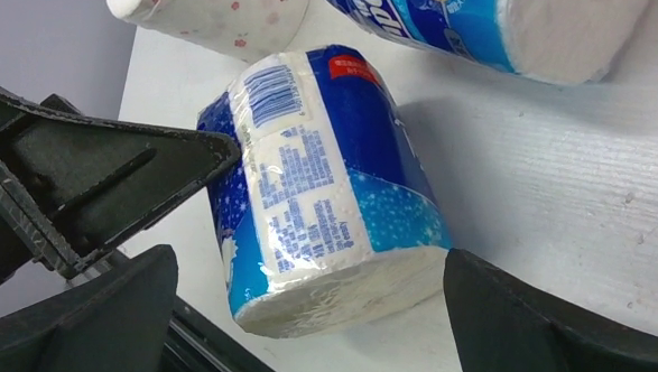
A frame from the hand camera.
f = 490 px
is the spot at pixel (240, 112) closer than 100 millimetres to the camera
[1] Yes [2] No
[2] No

Find the distance between the spot at pixel (306, 321) and the camera.
[1] 223 millimetres [2] 445 millimetres
[1] 223 millimetres

Which is closest to the camera between the spot at pixel (255, 93) and the spot at pixel (488, 337)?
[1] the spot at pixel (488, 337) [2] the spot at pixel (255, 93)
[1] the spot at pixel (488, 337)

What distance is the spot at pixel (122, 161) from the camera at?
[1] 416 millimetres [2] 204 millimetres
[2] 204 millimetres

